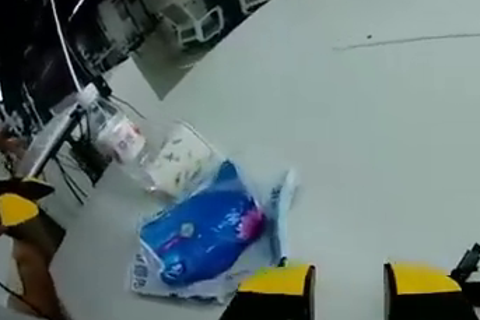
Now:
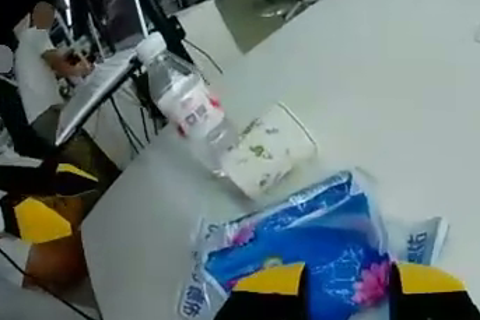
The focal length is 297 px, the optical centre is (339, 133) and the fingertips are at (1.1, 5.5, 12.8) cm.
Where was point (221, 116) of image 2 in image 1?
[143, 141]
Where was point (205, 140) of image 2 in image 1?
[135, 161]
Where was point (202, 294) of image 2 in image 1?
[146, 269]
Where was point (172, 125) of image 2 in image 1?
[109, 162]
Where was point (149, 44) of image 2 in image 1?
[84, 93]
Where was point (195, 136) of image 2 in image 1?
[127, 158]
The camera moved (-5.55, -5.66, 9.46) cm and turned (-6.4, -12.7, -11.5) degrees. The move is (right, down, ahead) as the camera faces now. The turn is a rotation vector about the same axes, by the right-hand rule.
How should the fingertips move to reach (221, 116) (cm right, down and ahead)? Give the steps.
Match in image 1: (143, 141)
Lens distortion: too large to triangulate
Estimated depth ≈ 29.1 cm
Right of the camera ≈ -12.3 cm
Down from the camera ≈ -1.7 cm
From the fingertips = (right, down, depth) - fingertips = (-12.3, -1.7, 29.1) - (1.1, 5.5, 12.8) = (-13.4, -7.2, 16.3) cm
Between the fingers? no
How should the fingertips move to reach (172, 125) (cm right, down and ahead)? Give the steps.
Match in image 1: (109, 162)
Lens distortion: too large to triangulate
Estimated depth ≈ 26.0 cm
Right of the camera ≈ -16.5 cm
Down from the camera ≈ -0.8 cm
From the fingertips = (right, down, depth) - fingertips = (-16.5, -0.8, 26.0) - (1.1, 5.5, 12.8) = (-17.6, -6.3, 13.2) cm
Between the fingers? no
